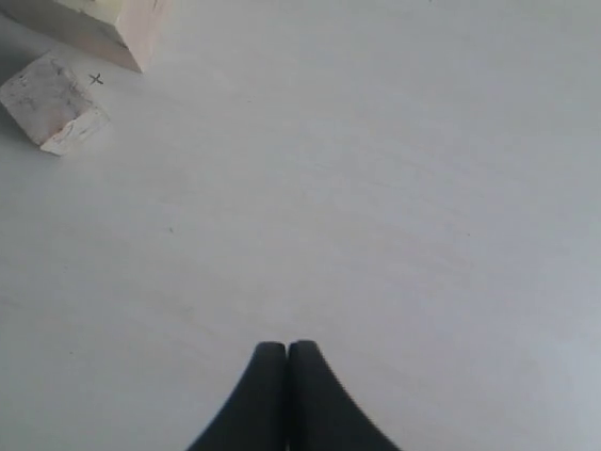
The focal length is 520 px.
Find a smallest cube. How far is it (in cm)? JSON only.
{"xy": [44, 96], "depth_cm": 29.3}
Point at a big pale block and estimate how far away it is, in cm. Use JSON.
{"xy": [117, 31], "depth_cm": 26.2}
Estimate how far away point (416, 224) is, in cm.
35.2
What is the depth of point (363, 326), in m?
0.351
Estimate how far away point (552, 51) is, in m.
0.359
